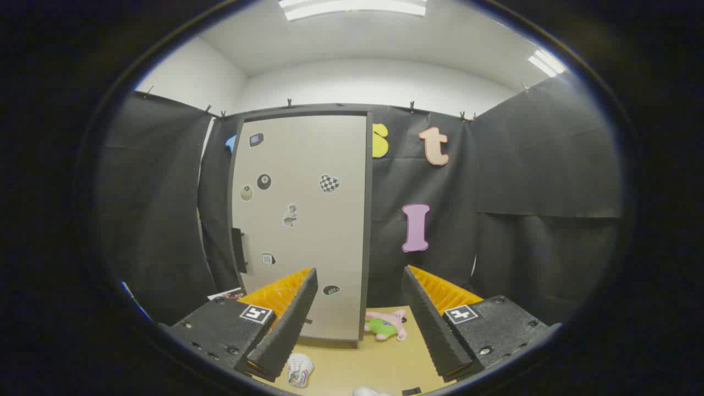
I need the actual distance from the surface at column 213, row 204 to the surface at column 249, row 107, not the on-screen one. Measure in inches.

Approx. 36.0 in.

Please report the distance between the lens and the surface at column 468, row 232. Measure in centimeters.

Approx. 91.2 cm.

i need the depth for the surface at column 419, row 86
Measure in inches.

Approx. 39.9 in.

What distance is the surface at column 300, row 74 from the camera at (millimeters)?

Approx. 1042 mm.

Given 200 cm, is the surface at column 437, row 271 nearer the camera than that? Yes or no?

Yes.

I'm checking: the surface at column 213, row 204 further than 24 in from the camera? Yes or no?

Yes.

